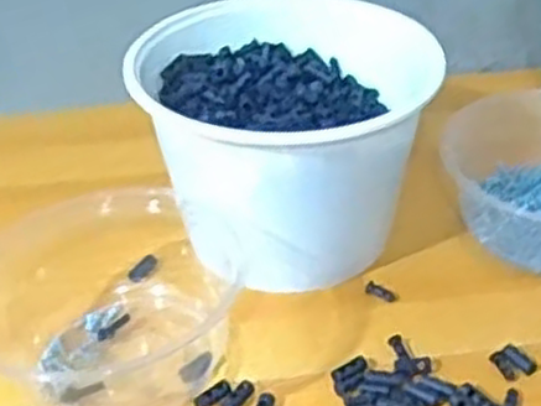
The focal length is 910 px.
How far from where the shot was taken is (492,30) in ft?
2.184

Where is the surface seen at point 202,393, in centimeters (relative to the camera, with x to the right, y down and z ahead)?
(-3.2, 9.0, 43.3)

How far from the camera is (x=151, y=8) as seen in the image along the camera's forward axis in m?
0.698

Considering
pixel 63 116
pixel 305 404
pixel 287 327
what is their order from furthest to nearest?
pixel 63 116
pixel 287 327
pixel 305 404

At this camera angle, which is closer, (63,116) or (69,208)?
(69,208)

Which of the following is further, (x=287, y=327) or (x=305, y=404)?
(x=287, y=327)

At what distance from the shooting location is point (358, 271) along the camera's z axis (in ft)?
1.628

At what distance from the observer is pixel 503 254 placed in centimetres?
49.6

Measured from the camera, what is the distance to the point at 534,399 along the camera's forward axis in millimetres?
422

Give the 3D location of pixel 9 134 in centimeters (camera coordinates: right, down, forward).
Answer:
(-17.5, -4.6, 62.5)

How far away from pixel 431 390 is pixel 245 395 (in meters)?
0.088

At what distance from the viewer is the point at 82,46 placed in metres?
0.702

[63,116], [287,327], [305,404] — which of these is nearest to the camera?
[305,404]

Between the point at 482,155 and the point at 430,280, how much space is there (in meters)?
0.119

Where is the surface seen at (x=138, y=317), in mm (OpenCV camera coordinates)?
(-68, 59, 474)

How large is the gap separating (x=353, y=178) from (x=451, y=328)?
9.1 cm

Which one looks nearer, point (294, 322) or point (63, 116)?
point (294, 322)

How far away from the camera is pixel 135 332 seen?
468 millimetres

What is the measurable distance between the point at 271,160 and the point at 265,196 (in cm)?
1.9

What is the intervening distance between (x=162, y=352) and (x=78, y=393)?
0.151 feet

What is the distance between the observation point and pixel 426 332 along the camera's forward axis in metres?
0.458

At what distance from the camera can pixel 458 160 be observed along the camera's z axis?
56.5 centimetres
